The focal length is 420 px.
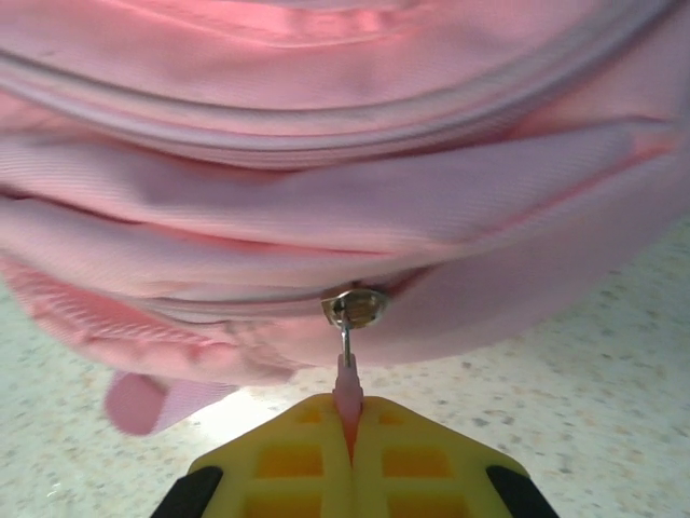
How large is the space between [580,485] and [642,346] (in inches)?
2.06

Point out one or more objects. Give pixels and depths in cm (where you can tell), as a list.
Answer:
- metal slider [356,308]: 9.8 cm
- bag [323,194]

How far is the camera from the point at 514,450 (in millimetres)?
150

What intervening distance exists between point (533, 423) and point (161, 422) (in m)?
0.151

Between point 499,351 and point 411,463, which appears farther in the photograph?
point 499,351

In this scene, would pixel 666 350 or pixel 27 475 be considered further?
pixel 27 475

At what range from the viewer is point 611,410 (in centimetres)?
14.3

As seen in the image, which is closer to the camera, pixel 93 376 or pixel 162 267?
pixel 162 267

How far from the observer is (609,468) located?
5.62 inches

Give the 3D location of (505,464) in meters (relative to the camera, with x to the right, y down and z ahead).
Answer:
(0.024, 0.030, 0.063)

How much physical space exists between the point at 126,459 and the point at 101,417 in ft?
0.075

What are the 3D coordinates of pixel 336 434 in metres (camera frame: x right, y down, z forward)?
(-0.002, 0.029, 0.073)

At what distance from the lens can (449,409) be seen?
0.514 ft

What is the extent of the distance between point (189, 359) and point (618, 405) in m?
0.142

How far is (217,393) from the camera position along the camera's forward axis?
17.4 centimetres

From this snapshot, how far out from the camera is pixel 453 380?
157 mm

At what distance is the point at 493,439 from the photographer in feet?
0.500

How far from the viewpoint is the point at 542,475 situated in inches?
5.82
